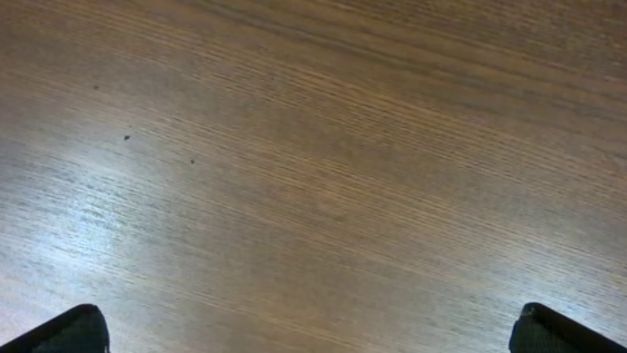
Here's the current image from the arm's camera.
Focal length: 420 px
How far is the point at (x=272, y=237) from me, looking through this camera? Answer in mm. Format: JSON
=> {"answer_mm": 257}
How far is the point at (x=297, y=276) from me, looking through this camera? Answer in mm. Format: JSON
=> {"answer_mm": 264}
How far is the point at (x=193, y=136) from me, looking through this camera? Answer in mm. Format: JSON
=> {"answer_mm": 242}
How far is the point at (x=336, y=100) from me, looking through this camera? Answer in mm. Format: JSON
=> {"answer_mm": 223}
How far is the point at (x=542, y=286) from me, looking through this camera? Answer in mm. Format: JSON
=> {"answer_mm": 243}
